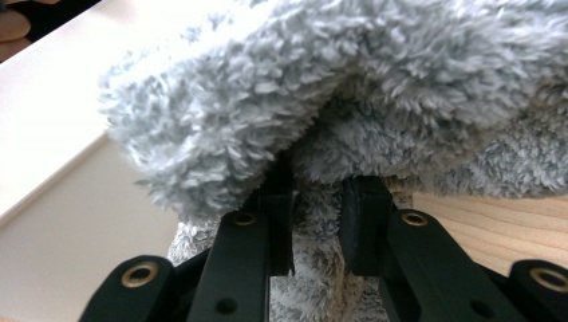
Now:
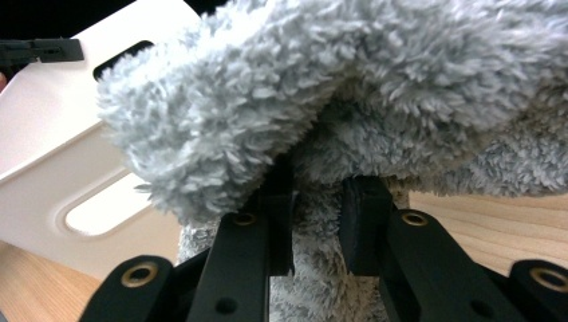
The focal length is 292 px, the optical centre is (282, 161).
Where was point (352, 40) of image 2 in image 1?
moved
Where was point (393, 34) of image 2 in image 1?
moved
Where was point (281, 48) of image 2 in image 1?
moved
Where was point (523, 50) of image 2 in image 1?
moved
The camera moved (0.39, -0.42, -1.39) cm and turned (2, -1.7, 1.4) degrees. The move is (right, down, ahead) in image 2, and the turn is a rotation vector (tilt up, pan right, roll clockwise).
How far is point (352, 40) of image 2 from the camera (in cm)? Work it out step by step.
Match in image 1: it moved, so can't triangulate
Depth ≈ 6.2 cm
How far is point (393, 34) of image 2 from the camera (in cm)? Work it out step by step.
Match in image 1: it moved, so can't triangulate
Depth ≈ 6.2 cm
